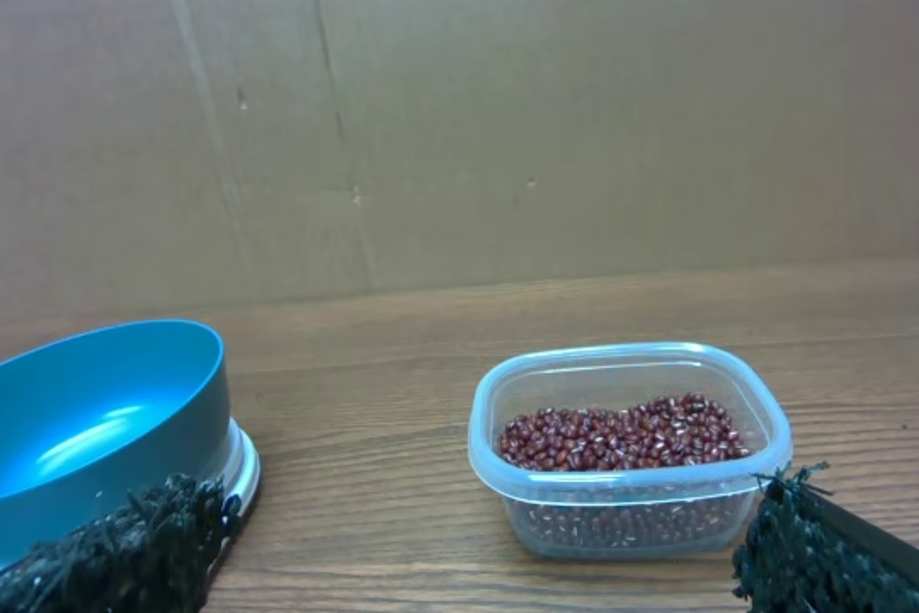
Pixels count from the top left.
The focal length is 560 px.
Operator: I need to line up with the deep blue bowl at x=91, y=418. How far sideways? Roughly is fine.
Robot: 27 cm to the left
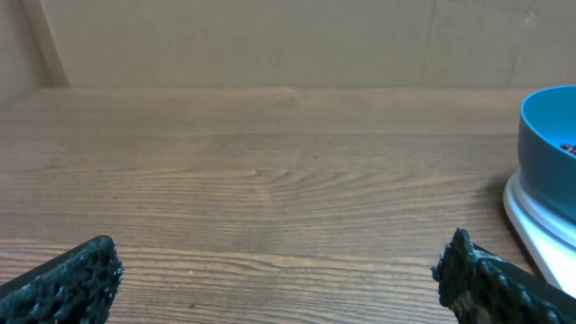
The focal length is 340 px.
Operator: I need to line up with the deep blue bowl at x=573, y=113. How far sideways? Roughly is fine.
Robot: 28 cm to the right
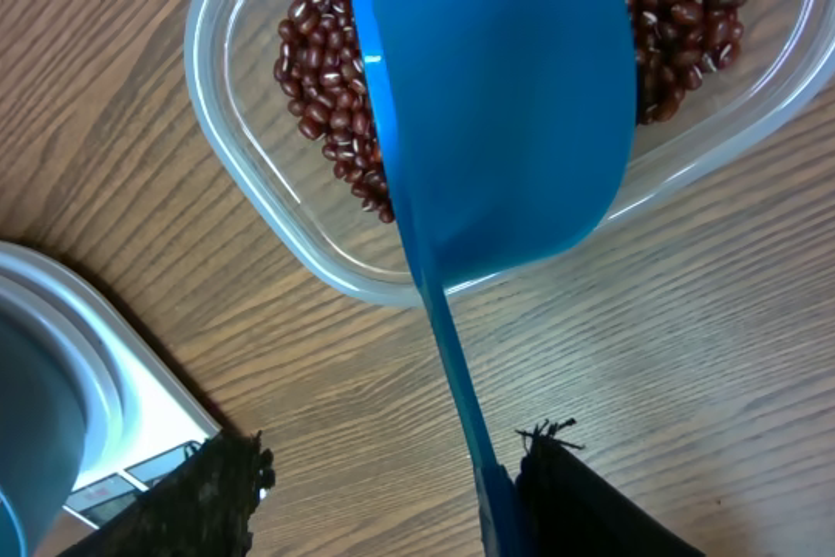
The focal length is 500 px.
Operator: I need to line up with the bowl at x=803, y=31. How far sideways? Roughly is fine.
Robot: 9 cm to the right
